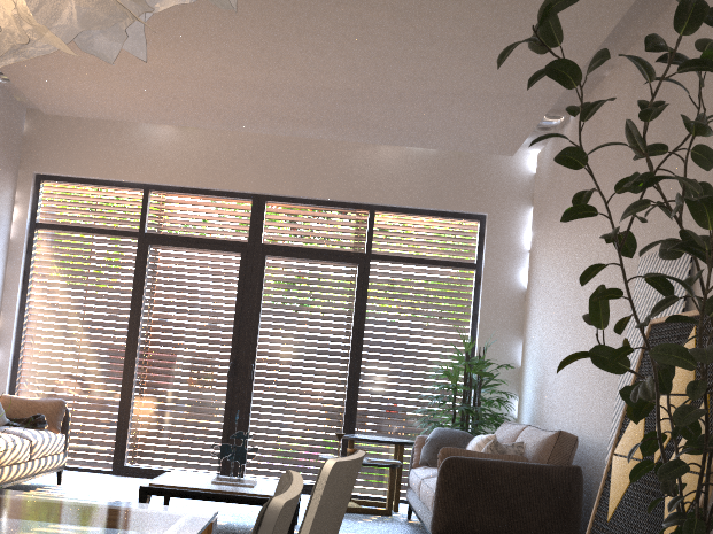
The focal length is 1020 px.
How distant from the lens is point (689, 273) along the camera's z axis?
212 inches

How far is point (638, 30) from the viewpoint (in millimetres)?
6743

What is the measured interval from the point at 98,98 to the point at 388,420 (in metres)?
4.13

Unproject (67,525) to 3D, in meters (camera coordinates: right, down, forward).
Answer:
(-0.59, 0.52, 2.03)

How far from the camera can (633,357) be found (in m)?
6.05

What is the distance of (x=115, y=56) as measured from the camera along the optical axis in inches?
82.4

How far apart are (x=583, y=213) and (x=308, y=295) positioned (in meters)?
5.84

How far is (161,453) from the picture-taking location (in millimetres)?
9953

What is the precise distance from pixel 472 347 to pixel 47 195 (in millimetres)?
4541

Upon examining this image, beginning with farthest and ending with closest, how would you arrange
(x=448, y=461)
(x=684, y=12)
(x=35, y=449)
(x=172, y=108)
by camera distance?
(x=172, y=108) → (x=35, y=449) → (x=448, y=461) → (x=684, y=12)

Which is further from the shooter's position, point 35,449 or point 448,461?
point 35,449

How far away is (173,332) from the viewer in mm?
10096

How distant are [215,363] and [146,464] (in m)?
1.20

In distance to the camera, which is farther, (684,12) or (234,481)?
(234,481)

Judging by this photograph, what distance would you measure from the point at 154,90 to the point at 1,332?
3.05 m

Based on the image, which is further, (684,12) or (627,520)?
(627,520)

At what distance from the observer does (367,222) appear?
10.3 metres

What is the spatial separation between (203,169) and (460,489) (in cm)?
487

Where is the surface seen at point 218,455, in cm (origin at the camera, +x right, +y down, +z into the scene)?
(-98, 134, 716)

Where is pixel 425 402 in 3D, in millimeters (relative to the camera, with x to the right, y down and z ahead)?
(680, 1344, 10076)

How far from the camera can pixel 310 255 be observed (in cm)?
1014

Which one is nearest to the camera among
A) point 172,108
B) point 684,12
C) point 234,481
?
point 684,12

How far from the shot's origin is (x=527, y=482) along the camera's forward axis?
6.51m
